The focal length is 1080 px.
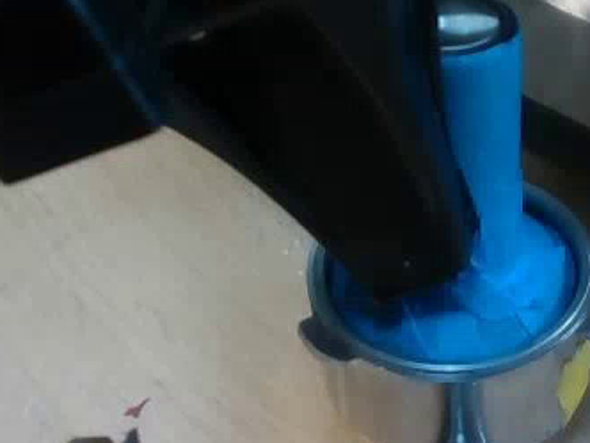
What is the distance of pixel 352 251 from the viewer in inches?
7.44

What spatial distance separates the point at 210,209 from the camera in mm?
292

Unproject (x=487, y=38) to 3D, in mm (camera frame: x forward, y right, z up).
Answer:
(178, 32, 30)

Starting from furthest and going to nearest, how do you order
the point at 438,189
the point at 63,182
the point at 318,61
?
the point at 63,182, the point at 438,189, the point at 318,61

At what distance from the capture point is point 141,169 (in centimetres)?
30.5

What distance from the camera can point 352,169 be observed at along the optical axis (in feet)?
0.567

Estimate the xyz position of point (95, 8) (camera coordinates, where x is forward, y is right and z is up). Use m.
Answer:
(0.116, -0.021, 0.022)

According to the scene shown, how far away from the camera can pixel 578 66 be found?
0.841 feet

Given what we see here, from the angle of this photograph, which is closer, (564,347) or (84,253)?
(564,347)

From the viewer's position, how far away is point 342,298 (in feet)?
0.696

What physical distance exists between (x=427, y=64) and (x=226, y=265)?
0.123 metres

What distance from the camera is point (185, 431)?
246mm

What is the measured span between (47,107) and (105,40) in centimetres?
1.1

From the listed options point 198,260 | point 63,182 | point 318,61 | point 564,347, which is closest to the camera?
point 318,61

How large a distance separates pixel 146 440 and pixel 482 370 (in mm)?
86

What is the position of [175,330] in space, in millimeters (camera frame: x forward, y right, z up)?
(266, -29, -26)

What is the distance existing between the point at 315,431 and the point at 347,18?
0.393 ft

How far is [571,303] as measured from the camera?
0.205 metres

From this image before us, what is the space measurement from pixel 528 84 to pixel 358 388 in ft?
0.335

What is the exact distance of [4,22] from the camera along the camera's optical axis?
117 mm

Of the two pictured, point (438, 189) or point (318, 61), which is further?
point (438, 189)

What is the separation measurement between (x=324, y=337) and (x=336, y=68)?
0.230 feet
